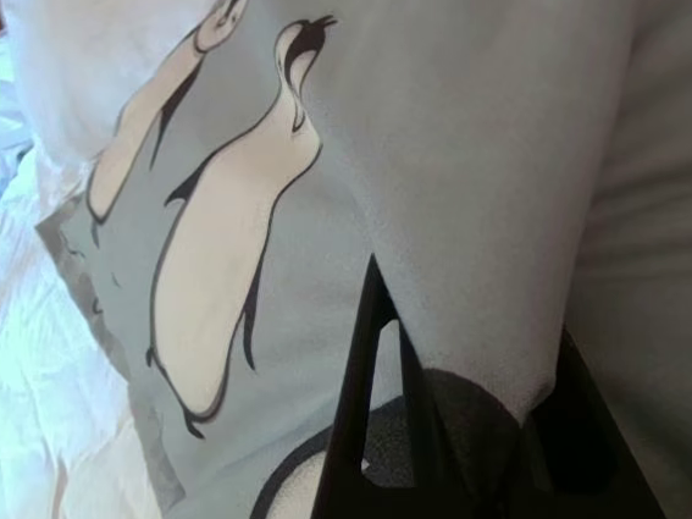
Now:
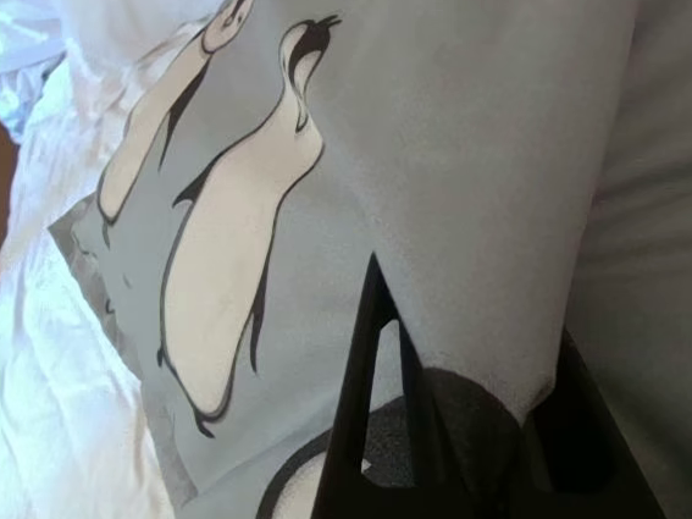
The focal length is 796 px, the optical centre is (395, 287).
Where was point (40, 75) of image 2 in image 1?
[16, 155]
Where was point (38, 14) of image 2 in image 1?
[13, 106]
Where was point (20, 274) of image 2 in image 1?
out of view
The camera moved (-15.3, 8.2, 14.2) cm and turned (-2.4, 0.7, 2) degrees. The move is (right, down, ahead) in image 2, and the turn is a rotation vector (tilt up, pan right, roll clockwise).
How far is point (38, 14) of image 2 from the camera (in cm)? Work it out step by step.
In image 1: (13, 106)
Lens distortion: small
With the camera's turn undone = (13, 106) rotated by (2.4, -0.7, -2) degrees = (-10, 83)
Parallax in y = 83 - 14 = 69 px
Pixels from centre = 83 - 287 = -204 px
Depth = (focal length * move down - pixels from centre * move ahead) / parallax = (796 * 8.2 - (-204) * 14.2) / 69 = (6527.2 - (-2896.8)) / 69 = 9424 / 69 = 136.6 cm
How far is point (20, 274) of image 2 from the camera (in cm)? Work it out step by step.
In image 1: out of view, so can't triangulate
Depth ~ 126.0 cm
